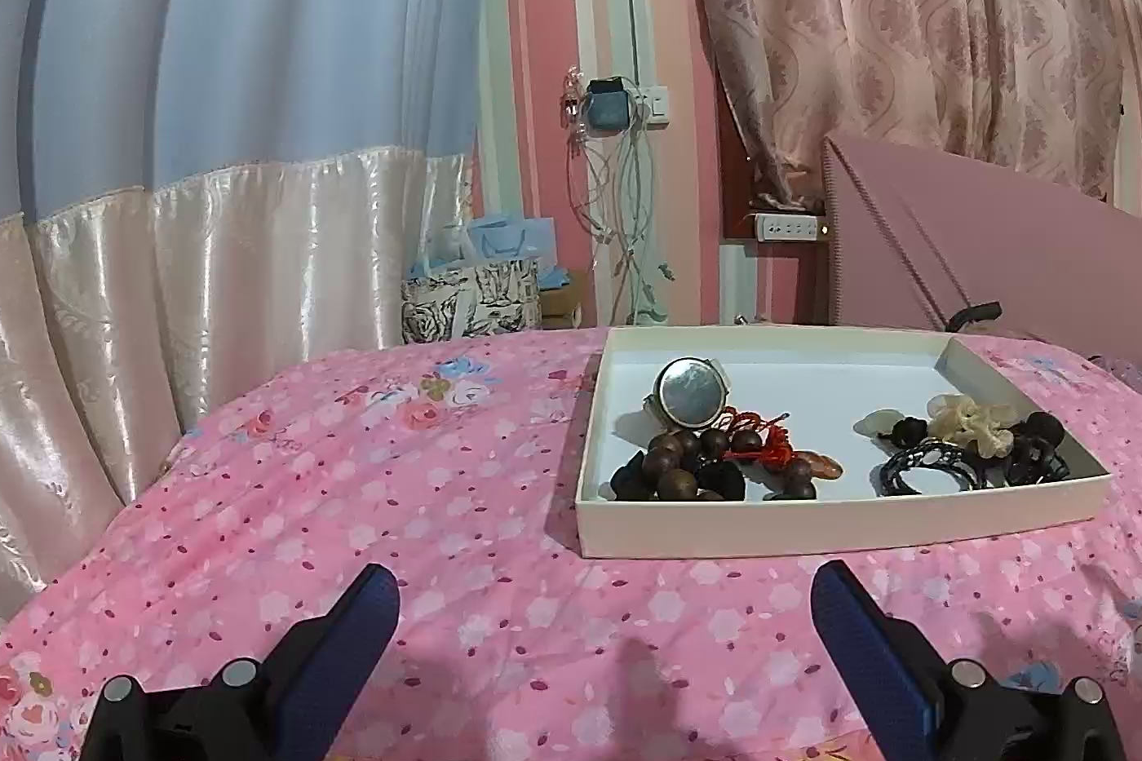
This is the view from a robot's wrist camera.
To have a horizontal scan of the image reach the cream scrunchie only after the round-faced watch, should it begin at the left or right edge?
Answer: left
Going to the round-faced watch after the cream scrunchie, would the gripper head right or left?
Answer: left
